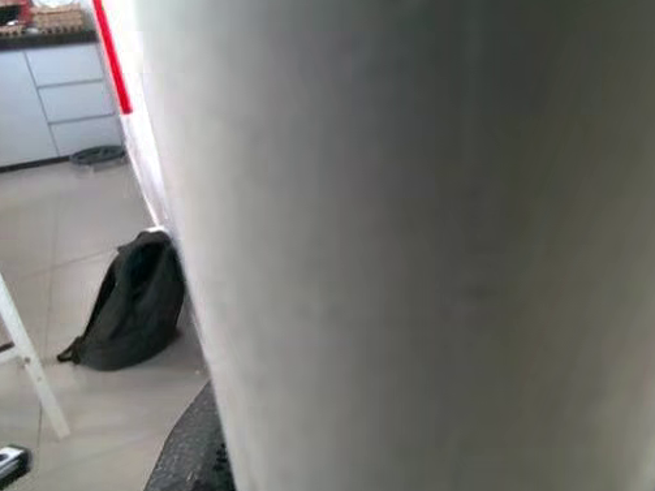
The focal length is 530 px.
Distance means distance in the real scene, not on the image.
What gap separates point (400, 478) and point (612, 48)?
0.049m

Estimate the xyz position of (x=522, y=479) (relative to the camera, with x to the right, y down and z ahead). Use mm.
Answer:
(22, 27, 59)

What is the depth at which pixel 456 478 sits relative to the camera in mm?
59

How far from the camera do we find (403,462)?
59 millimetres

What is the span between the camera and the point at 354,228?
0.050 m

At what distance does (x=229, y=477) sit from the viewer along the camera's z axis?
0.220 ft

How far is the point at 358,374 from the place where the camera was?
56mm

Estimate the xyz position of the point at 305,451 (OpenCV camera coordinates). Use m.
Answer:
(-0.002, 0.024, 0.062)

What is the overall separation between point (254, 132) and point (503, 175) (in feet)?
0.074

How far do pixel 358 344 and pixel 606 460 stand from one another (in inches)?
1.25

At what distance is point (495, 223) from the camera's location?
0.156 ft

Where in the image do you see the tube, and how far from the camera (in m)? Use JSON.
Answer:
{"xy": [457, 262], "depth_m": 0.049}

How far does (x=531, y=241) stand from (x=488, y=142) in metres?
0.010

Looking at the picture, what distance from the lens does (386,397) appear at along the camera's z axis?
56mm

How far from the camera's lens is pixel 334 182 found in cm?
4.9
